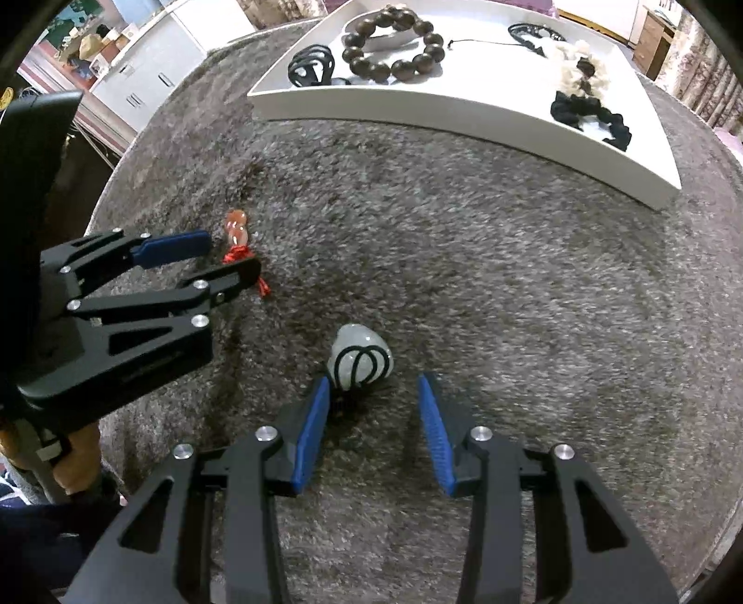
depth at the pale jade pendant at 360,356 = 0.129 meters
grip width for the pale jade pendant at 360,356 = 0.031 meters
